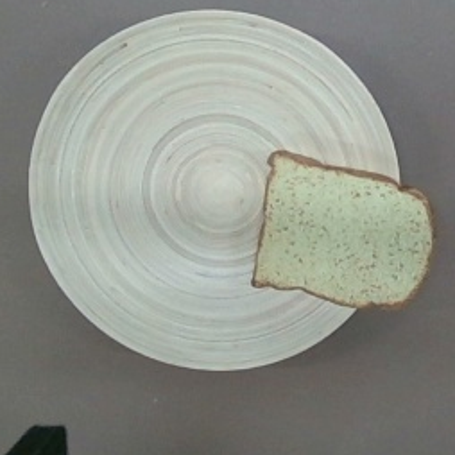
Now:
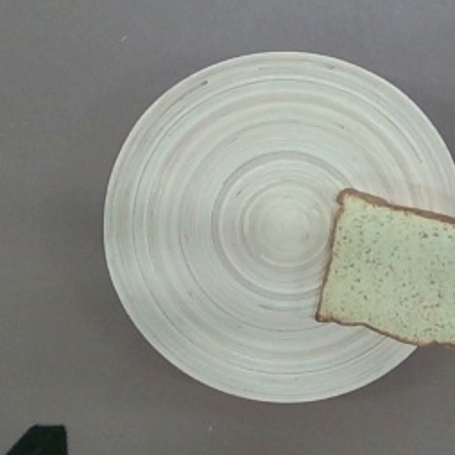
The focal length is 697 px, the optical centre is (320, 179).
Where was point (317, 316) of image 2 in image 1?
[254, 281]
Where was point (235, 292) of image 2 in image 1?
[170, 261]
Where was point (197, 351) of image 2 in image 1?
[133, 322]
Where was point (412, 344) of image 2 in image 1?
[350, 307]
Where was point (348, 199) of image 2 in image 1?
[279, 161]
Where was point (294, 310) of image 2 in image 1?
[231, 277]
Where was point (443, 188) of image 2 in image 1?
[375, 146]
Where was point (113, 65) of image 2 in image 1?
[34, 31]
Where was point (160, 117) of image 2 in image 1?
[80, 82]
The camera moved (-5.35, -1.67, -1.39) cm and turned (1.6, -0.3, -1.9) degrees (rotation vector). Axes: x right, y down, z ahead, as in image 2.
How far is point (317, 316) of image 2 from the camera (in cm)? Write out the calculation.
Same point in image 1: (254, 281)
Lens distortion: small
Without the rotation = (254, 281) rotated by (-1.6, 0.3, 1.9) degrees = (254, 299)
Parallax in x = 254 - 317 = -63 px
Pixels from centre = 254 - 320 = -66 px
Depth = (focal length * move right - pixels from centre * move ahead) / parallax = (697 * (-5.35) - (-66) * (-1.39)) / (-63) = (-3728.95 - 91.74) / (-63) = -3820.69 / (-63) = 60.6 cm
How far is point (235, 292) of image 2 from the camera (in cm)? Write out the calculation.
Same point in image 1: (170, 261)
Lens distortion: small
Without the rotation = (170, 261) rotated by (-1.6, 0.3, 1.9) degrees = (170, 276)
Parallax in x = 170 - 235 = -65 px
Pixels from centre = 170 - 320 = -150 px
Depth = (focal length * move right - pixels from centre * move ahead) / parallax = (697 * (-5.35) - (-150) * (-1.39)) / (-65) = (-3728.95 - 208.5) / (-65) = -3937.45 / (-65) = 60.6 cm
